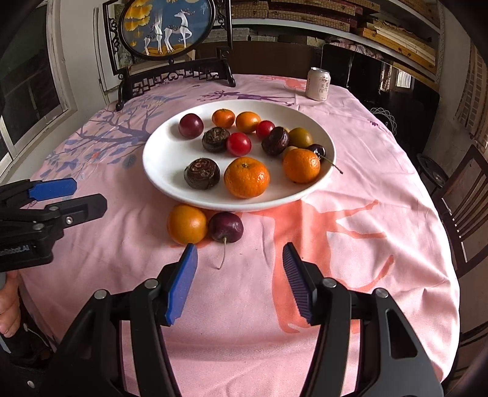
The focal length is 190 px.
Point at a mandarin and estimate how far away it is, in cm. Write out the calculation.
Pixel: (246, 177)
Edges: (231, 162), (262, 193)
Apparent span = sqrt((262 - 231)^2 + (193 - 162)^2) = 44 px
True span: about 4.3 cm
Distance = focal length * true span / apparent span = 190 * 4.3 / 44 = 18.6 cm
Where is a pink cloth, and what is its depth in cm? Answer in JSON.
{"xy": [371, 231], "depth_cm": 17.0}
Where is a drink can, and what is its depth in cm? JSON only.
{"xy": [317, 78], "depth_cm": 39.1}
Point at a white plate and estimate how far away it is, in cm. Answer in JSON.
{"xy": [168, 153], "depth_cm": 25.0}
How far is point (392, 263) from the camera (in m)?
0.138
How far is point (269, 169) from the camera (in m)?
0.230
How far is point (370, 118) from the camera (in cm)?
36.0
